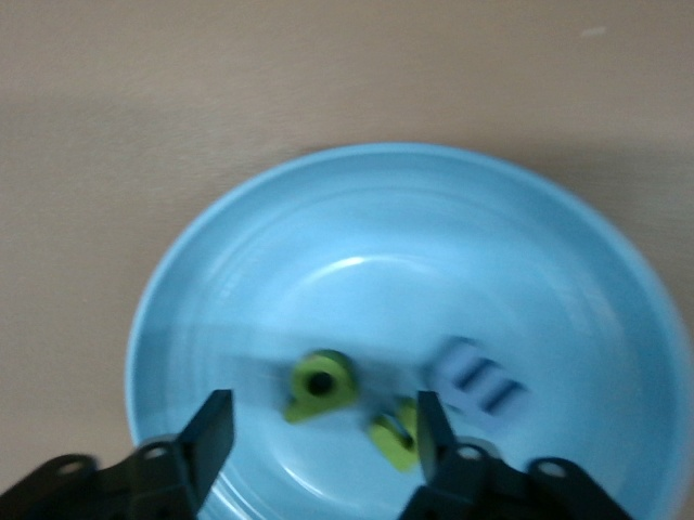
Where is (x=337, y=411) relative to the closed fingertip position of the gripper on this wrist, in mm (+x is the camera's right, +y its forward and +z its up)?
(5, 11, 1)

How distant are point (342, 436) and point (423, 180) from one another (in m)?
0.111

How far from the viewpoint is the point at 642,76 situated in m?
0.141

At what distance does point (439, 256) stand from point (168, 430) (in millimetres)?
129

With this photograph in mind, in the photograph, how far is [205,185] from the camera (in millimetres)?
166

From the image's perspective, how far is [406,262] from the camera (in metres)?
0.159

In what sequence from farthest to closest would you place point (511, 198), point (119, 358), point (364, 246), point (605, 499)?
1. point (119, 358)
2. point (364, 246)
3. point (511, 198)
4. point (605, 499)

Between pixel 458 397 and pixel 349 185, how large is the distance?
0.088 m

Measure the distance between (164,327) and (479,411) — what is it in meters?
0.124

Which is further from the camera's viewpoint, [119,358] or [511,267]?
[119,358]

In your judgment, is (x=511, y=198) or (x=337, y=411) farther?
(x=337, y=411)

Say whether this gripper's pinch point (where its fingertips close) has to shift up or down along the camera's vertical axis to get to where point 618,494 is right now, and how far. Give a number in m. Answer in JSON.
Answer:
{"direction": "down", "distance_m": 0.023}

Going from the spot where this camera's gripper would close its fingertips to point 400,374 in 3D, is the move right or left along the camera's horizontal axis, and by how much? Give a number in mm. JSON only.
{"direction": "right", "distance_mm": 30}

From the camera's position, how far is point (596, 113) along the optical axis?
145 millimetres

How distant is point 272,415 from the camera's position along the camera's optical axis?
179mm

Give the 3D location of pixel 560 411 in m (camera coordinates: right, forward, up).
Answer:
(0.082, 0.162, -0.057)

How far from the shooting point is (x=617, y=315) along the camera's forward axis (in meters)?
0.141

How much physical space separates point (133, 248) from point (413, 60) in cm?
13.4

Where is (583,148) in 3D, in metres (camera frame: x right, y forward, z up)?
(0.083, 0.148, 0.041)

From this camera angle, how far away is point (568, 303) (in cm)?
15.0

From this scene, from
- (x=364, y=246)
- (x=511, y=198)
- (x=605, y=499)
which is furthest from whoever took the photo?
(x=364, y=246)

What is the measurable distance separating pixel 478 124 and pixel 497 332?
3.05 inches

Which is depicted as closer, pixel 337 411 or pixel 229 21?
pixel 229 21

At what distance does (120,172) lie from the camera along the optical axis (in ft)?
0.554

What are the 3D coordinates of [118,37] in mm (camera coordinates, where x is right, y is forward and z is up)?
(-88, 158, 86)

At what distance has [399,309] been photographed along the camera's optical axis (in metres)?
0.163

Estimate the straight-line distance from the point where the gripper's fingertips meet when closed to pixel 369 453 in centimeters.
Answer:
2.9
